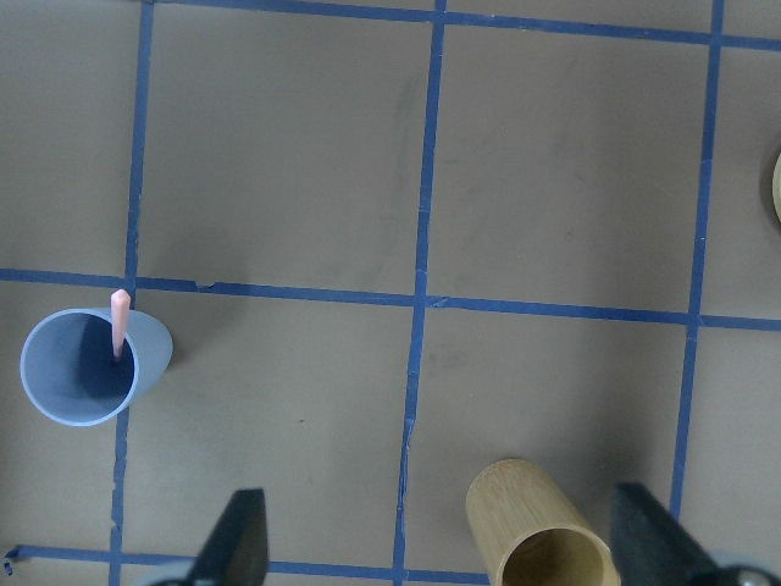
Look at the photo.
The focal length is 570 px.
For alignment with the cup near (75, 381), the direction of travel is left.
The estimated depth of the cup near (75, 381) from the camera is 42.2 cm.
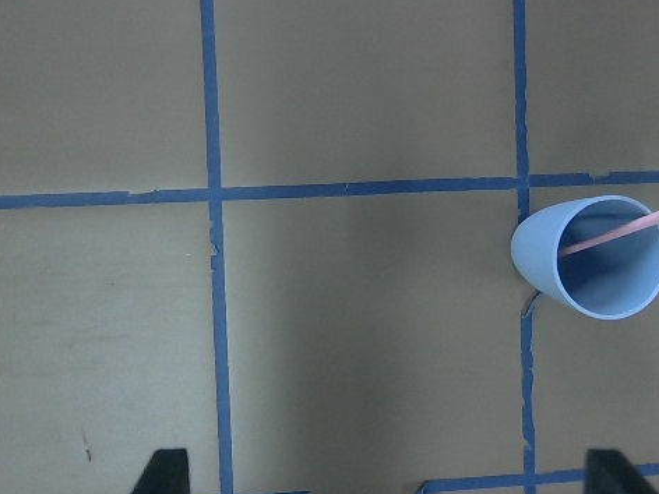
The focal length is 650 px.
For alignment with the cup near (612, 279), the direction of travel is right.
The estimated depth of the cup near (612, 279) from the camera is 45.4 cm.
